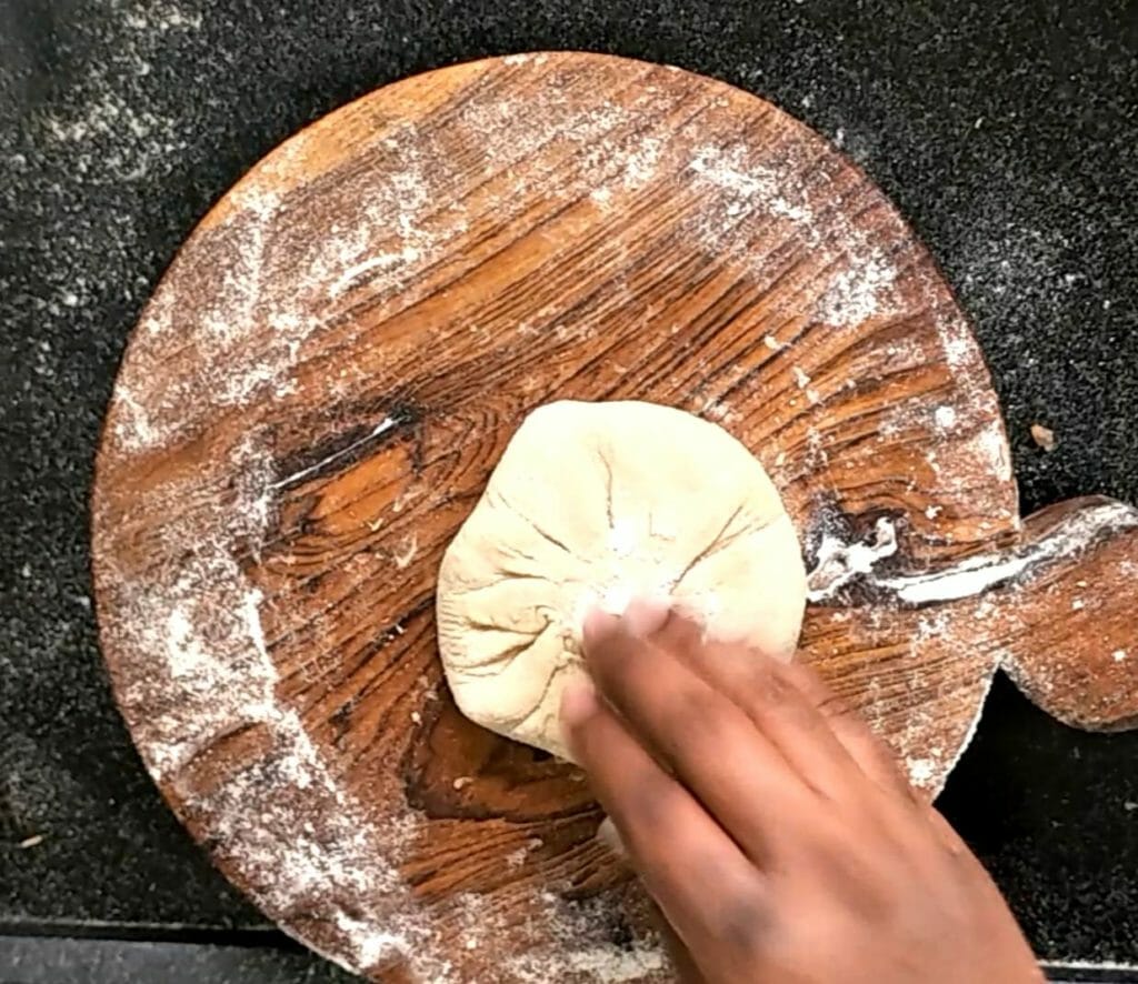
Prompt: Would you say the dough ball near (608,552) is wider than 1.8 inches? True or false?
Response: true

Prompt: From the camera, how far is the dough ball near (608,552)? Roughly is fine. Tell me briefly.
Response: 23 inches or so.

